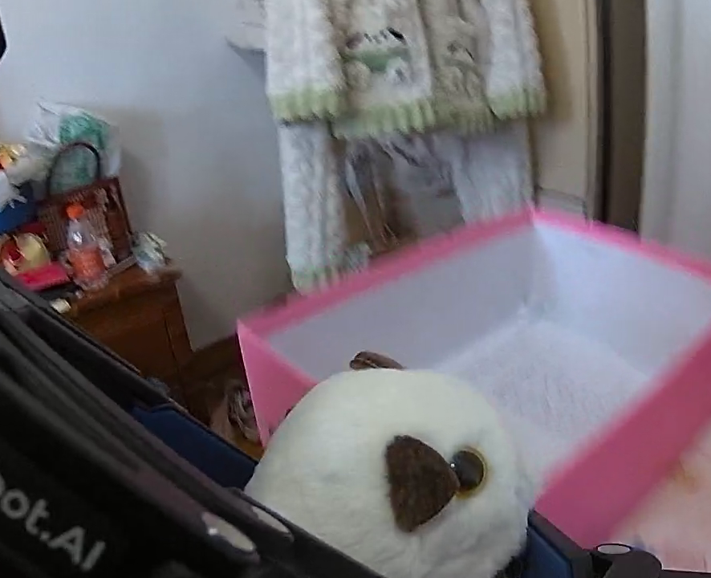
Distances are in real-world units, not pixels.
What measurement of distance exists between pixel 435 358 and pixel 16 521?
43.4 centimetres

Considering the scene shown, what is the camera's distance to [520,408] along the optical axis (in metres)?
0.422

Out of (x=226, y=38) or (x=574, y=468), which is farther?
(x=226, y=38)

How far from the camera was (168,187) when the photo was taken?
1506 mm

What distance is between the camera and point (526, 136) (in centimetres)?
127.7

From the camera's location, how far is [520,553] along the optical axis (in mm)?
113

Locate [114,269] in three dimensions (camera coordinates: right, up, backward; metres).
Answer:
(-0.505, 0.054, -1.190)

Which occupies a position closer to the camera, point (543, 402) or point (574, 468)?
point (574, 468)

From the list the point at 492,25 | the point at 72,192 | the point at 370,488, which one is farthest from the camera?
the point at 72,192

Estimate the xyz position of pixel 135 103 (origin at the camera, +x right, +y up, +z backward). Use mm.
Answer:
(-550, 482, -1392)

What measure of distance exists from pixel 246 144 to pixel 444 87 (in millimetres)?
697

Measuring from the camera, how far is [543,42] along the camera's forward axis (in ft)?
3.871

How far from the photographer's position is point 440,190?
5.102 feet

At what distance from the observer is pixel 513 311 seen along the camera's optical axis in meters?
0.523

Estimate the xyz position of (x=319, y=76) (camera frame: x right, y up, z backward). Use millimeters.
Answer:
(-60, 355, -952)

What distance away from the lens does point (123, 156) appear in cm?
141.5

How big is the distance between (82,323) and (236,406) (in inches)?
21.10

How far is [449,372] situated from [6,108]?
1.269m

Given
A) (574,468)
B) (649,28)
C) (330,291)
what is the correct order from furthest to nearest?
(649,28) > (330,291) > (574,468)

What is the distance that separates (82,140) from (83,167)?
63 mm

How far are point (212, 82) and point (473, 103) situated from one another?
72.6 cm

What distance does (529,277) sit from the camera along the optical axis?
519mm
